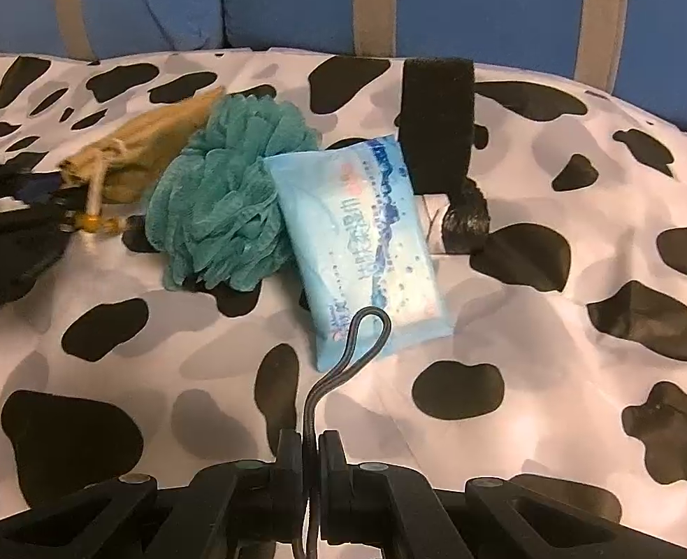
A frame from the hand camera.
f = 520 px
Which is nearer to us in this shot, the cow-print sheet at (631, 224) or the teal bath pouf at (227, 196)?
The teal bath pouf
